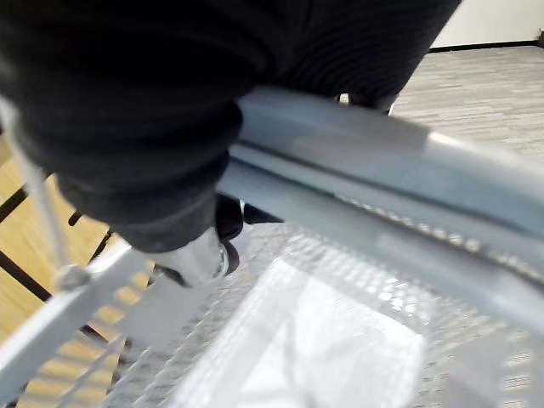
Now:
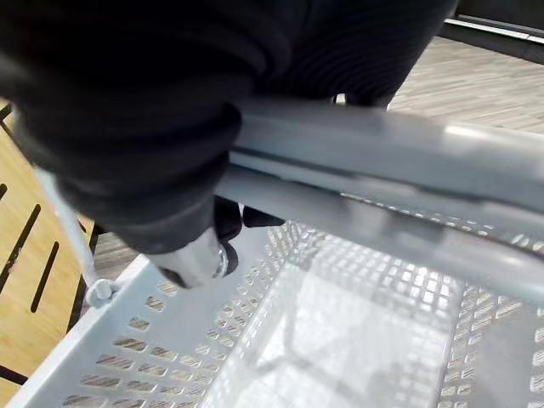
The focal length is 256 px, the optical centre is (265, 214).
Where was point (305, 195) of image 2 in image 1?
moved
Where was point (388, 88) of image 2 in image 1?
on the gripper
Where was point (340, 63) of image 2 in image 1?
on the gripper
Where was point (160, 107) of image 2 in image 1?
on the gripper
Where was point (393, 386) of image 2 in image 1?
out of view
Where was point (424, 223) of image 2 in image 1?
on the gripper
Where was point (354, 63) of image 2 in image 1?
on the gripper
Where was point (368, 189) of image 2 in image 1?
moved
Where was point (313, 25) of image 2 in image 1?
on the gripper
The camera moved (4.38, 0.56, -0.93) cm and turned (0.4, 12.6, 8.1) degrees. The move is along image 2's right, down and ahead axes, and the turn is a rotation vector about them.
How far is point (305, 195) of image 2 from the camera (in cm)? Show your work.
Same point in image 1: it moved, so can't triangulate
Depth by eye ~ 6.9 cm
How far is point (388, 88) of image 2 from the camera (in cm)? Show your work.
Same point in image 1: it moves with the camera, so can't triangulate
Depth by eye ~ 7.0 cm
